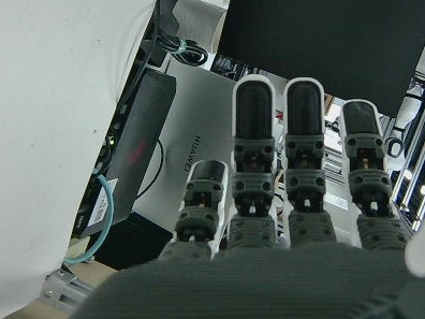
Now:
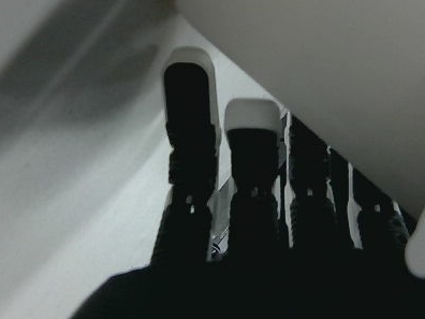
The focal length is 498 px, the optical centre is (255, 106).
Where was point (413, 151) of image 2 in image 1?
out of view
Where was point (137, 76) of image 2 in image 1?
out of view
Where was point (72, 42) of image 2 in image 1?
out of view
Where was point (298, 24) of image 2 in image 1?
out of view
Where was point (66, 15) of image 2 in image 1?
out of view
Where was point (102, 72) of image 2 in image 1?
out of view
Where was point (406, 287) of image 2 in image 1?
on the gripper
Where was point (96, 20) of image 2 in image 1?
out of view
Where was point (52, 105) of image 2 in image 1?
out of view
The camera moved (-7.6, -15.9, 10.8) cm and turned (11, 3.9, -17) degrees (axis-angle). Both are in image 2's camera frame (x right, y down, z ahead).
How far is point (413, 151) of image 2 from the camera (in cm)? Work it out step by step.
In image 1: out of view, so can't triangulate
Estimated depth ≈ 10.6 cm
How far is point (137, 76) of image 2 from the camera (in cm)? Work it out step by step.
In image 1: out of view, so can't triangulate
Estimated depth ≈ 16.9 cm
